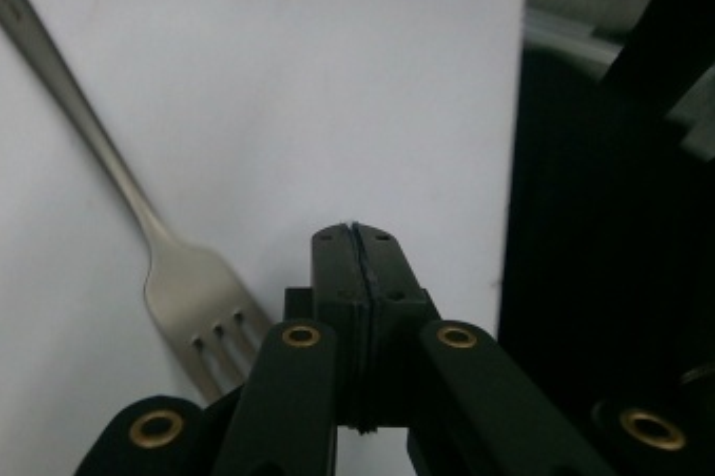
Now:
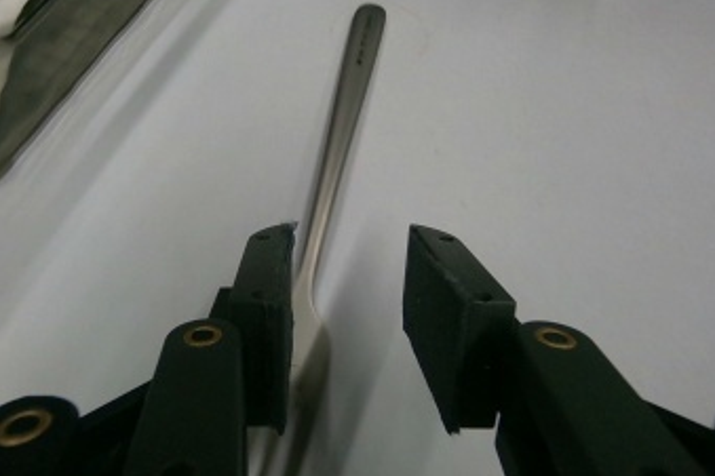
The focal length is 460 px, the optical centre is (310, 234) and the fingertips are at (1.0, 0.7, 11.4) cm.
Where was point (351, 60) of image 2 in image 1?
[4, 12]
